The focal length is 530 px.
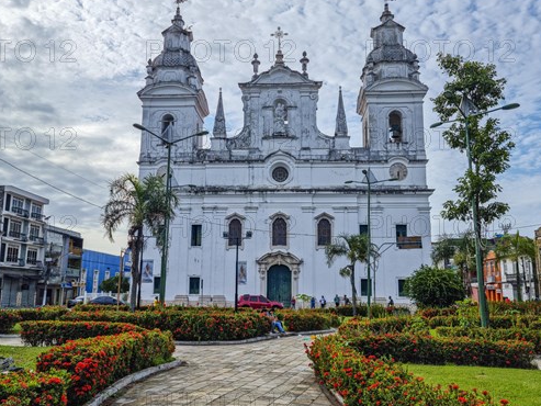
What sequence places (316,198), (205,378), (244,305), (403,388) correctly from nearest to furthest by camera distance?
(403,388)
(205,378)
(244,305)
(316,198)

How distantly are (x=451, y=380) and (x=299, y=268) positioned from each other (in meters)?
25.9

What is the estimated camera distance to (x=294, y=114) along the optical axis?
1457 inches

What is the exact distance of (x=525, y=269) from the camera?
147 ft

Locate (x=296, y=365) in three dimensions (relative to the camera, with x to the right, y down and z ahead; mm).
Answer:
(569, 3544, 11679)

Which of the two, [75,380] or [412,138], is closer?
[75,380]

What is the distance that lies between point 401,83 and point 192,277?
760 inches

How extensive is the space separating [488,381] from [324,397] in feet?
9.71

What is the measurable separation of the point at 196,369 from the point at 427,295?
15376 mm

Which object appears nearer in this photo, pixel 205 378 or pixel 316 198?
pixel 205 378

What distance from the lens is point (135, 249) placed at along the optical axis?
71.2 feet

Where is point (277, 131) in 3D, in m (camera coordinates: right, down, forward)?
(0.45, -4.98, 36.91)

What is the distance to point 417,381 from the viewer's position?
655cm

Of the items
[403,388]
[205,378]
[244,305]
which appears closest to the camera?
[403,388]

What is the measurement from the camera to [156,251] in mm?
36033

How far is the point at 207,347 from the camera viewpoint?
15136mm

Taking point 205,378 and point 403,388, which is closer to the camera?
point 403,388

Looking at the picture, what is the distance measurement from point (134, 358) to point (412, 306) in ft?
87.6

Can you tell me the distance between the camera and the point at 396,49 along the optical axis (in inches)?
1482

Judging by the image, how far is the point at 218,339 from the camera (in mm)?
16026

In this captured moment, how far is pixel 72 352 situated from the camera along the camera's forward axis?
777 centimetres

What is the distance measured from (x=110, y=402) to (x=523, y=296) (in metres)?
47.6

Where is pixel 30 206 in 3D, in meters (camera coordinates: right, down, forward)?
(-21.36, 0.34, 46.78)
